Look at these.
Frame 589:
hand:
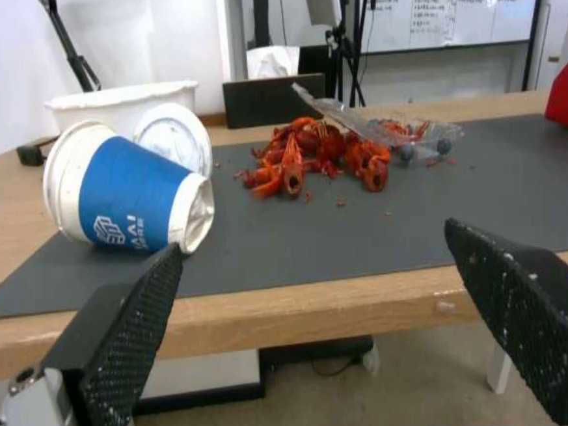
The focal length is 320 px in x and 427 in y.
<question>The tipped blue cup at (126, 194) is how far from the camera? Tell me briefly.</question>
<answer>Roughly 26.5 cm.</answer>
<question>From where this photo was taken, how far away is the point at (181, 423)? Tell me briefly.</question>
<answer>Around 106.4 cm.</answer>
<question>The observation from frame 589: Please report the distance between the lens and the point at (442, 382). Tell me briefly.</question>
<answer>Around 110.7 cm.</answer>
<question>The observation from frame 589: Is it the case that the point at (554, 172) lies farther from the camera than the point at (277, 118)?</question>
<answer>nope</answer>
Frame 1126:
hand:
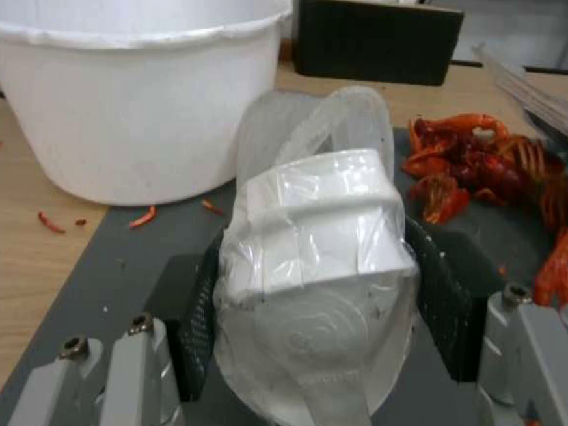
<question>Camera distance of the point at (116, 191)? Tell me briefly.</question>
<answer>20.5 cm.</answer>
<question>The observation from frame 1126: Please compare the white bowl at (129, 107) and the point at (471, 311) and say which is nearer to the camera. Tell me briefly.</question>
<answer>The point at (471, 311).</answer>
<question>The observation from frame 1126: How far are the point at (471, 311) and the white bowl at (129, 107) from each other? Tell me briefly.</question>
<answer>Looks like 17.1 cm.</answer>
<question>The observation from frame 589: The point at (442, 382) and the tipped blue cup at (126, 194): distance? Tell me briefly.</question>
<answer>About 118.3 cm, straight-line.</answer>
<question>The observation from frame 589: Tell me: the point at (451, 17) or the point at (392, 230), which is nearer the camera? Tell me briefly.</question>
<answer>The point at (392, 230), I think.</answer>
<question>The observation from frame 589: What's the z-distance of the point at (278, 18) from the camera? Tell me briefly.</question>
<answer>About 251.1 cm from the camera.</answer>
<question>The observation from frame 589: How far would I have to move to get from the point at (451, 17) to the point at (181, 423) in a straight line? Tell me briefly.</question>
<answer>Around 272.2 cm, point to point.</answer>
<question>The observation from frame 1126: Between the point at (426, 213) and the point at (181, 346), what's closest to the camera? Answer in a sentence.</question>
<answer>The point at (181, 346) is closer.</answer>
